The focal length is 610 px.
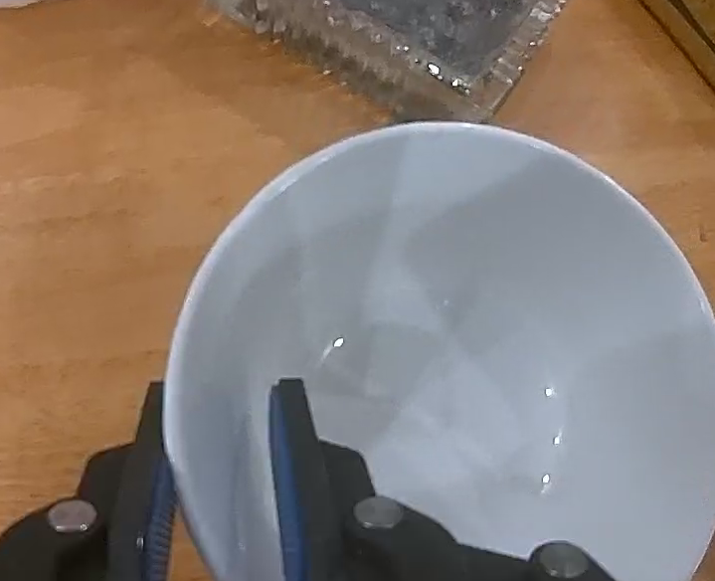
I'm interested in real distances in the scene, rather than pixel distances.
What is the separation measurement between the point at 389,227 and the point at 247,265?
0.133 feet

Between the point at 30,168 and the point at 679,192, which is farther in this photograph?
the point at 679,192

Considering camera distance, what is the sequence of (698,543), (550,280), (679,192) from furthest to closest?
(679,192), (550,280), (698,543)

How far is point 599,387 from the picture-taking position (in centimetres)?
14.8

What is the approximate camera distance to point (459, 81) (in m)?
0.231

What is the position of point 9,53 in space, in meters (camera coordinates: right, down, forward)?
(-0.163, -0.114, 0.240)

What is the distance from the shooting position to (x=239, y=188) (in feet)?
0.785

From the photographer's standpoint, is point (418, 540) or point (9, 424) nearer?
point (418, 540)

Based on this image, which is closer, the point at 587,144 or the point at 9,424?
the point at 9,424

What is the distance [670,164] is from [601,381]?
213 mm

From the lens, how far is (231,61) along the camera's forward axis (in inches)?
10.37

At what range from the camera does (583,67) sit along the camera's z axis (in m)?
0.316

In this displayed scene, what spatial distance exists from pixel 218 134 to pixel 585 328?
0.558 feet

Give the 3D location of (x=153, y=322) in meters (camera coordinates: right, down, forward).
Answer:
(-0.073, 0.012, 0.211)

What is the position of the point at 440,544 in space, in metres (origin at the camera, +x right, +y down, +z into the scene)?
(0.012, 0.034, 0.076)

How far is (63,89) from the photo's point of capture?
23.9cm

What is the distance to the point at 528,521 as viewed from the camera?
14.9 centimetres

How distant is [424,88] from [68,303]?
16.4cm

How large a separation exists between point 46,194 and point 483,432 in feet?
0.610

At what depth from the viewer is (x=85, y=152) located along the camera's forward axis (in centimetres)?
23.0

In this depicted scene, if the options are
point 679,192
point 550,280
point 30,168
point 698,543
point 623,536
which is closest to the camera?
point 698,543

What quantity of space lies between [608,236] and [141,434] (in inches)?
4.41

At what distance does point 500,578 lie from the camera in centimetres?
7.5
